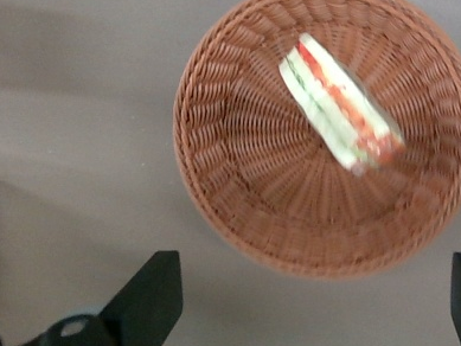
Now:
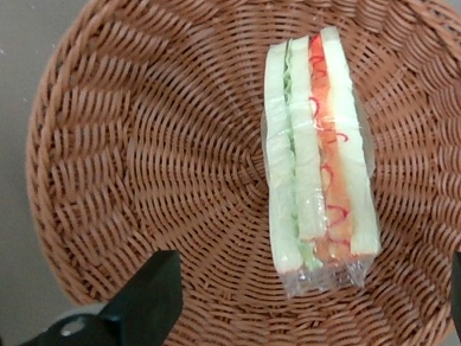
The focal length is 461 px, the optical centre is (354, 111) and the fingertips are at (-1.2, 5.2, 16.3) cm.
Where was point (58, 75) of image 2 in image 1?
[180, 127]
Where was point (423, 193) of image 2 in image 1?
[419, 91]
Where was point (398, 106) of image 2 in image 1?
[371, 52]
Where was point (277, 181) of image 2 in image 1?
[323, 128]
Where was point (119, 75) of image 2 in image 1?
[210, 112]
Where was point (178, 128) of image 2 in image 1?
[254, 123]
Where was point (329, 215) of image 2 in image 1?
[356, 128]
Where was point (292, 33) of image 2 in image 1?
[285, 51]
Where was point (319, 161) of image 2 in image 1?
[337, 107]
